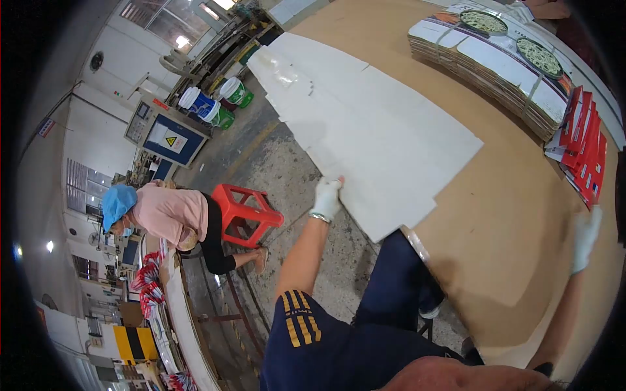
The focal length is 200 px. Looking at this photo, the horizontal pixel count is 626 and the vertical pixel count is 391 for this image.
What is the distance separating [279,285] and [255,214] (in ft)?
3.603

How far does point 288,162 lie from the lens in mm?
1715

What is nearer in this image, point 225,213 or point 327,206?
point 327,206

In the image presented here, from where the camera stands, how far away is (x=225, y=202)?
123.0cm

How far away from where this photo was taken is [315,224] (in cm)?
45.1

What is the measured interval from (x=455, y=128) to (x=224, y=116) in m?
2.850

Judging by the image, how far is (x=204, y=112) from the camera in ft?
7.413

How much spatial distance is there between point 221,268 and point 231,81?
2.445 metres

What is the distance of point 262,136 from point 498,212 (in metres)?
2.084

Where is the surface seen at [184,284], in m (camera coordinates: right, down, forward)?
(-0.812, 0.506, 0.877)

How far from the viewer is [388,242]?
1.498ft

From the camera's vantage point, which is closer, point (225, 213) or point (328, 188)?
point (328, 188)

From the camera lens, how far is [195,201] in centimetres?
103.0

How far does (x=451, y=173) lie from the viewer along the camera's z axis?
397 mm

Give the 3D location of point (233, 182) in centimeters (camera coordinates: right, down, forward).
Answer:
(-100.1, -16.4, 204.9)

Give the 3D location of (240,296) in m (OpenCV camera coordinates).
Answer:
(-0.770, 0.912, 1.556)

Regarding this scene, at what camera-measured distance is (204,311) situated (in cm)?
181.9

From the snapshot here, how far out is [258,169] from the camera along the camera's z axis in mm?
1908

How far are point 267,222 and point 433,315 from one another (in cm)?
126.7

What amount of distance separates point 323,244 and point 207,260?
3.817ft
